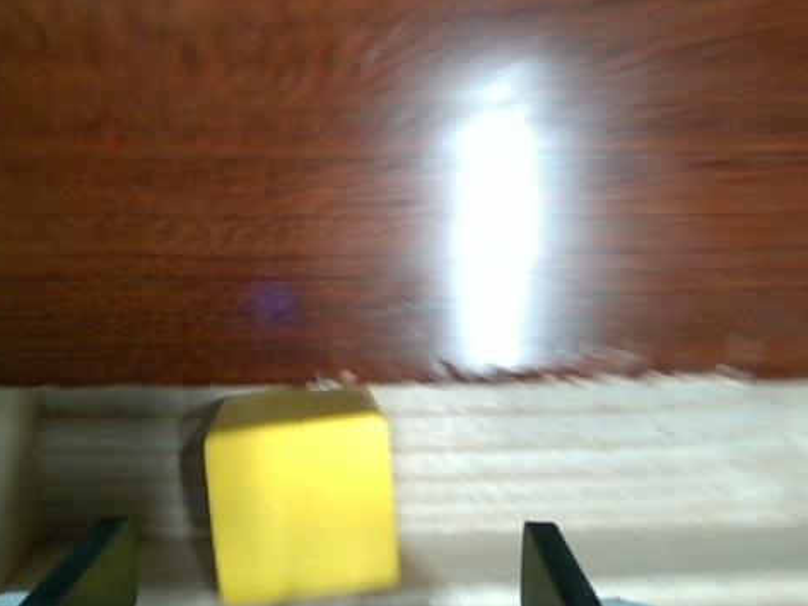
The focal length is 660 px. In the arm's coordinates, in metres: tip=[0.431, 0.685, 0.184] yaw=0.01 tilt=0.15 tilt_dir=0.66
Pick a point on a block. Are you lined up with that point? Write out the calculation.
Block: at (301, 494)
Where the gripper would land: (329, 507)
Gap right in the picture ≈ -0.008 m
Gap up in the picture ≈ 0.004 m
Picture right, in the arm's axes = (cos(yaw), sin(yaw)) = (cos(0.01), sin(0.01)) = (1.000, 0.010)
Picture up, in the arm's axes = (-sin(yaw), cos(yaw)) = (-0.010, 1.000)
Move = gap right · picture right + gap up · picture up = -0.008 · (1.000, 0.010) + 0.004 · (-0.010, 1.000) = (-0.008, 0.004) m
Goal = tip + move = (0.431, 0.685) + (-0.008, 0.004) = (0.423, 0.689) m
Length of the move = √((-0.008)² + 0.004²) = 0.009 m
Lined up (within 0.02 m)? 0.009 < 0.02, so yes
